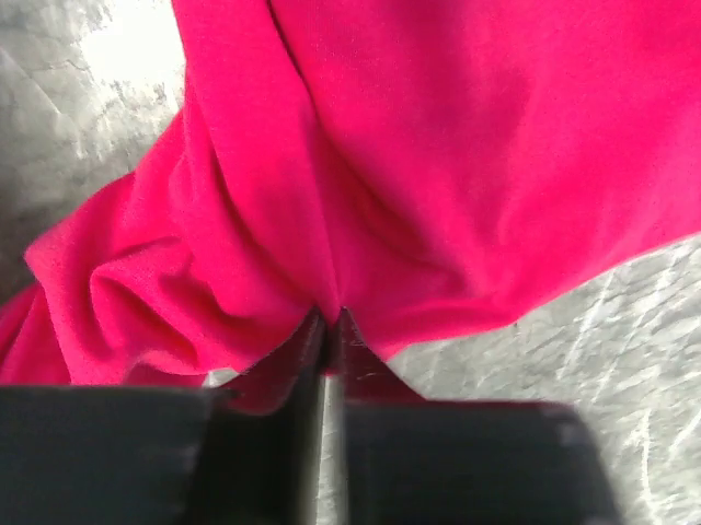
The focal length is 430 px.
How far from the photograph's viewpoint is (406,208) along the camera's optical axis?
0.14 metres

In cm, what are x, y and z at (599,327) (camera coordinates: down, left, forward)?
(3.1, -12.4, 21.0)

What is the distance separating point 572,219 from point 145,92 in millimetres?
153

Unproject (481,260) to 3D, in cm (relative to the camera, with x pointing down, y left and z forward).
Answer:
(-0.2, -4.8, 15.6)

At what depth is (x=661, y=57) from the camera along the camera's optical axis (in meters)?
0.14

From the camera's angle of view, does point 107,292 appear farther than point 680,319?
No

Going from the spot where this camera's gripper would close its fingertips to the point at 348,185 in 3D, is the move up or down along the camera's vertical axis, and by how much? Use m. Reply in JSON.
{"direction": "up", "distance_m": 0.045}

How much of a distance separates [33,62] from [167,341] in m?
0.09

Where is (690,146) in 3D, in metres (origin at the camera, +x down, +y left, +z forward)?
(-0.043, -0.122, 0.151)

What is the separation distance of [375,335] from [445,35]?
0.10 m

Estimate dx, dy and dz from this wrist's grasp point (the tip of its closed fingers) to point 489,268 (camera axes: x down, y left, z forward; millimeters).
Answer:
(-16, -58, 9)

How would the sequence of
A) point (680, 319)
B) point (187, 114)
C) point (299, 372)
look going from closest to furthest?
1. point (299, 372)
2. point (187, 114)
3. point (680, 319)

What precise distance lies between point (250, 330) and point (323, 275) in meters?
0.03

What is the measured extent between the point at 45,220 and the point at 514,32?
0.552 ft

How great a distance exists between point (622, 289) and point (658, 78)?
0.10 metres

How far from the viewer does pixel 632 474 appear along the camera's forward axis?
275 millimetres

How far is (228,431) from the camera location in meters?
0.04

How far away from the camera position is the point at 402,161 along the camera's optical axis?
0.460 feet

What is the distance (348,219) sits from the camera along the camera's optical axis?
14.7 centimetres

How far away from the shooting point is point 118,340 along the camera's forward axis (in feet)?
0.42

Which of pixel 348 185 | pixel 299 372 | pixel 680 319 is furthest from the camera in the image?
pixel 680 319

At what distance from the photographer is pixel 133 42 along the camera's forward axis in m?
0.13

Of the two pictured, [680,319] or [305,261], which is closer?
[305,261]

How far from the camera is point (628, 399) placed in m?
0.24

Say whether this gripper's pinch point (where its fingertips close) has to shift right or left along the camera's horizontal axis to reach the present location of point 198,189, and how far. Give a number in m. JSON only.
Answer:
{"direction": "left", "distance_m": 0.038}

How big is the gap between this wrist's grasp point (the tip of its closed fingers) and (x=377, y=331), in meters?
0.02

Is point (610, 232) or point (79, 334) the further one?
point (610, 232)
